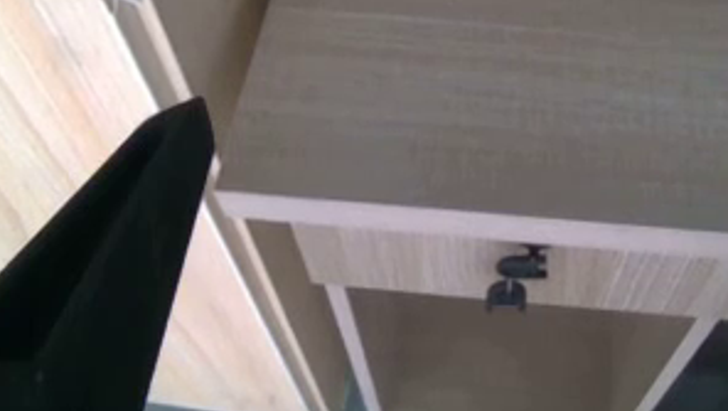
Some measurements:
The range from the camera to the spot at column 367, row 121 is 17.8 in.
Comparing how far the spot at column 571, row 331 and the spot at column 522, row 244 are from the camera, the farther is the spot at column 571, row 331.
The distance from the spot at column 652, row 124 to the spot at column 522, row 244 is 3.9 in.
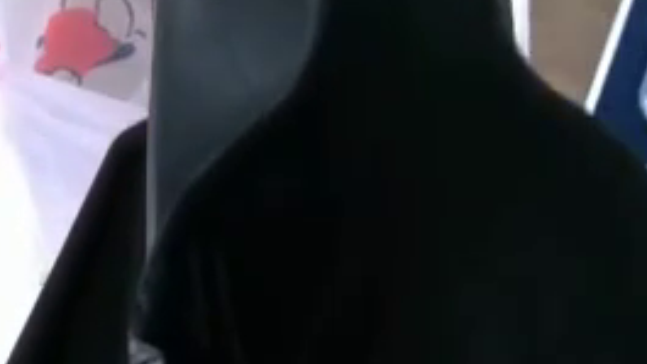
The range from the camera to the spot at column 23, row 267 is 10.9 in.
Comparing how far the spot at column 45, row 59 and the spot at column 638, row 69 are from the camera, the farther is the spot at column 45, row 59.
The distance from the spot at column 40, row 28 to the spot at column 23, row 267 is 5.5 in.
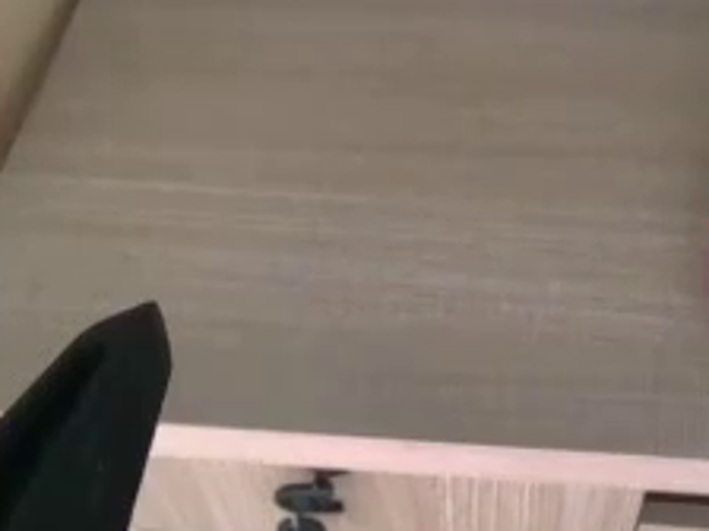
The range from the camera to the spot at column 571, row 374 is 17.1 in.
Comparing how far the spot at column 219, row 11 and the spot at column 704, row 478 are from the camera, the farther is the spot at column 219, row 11.
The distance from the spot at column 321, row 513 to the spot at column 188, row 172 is 7.1 in.
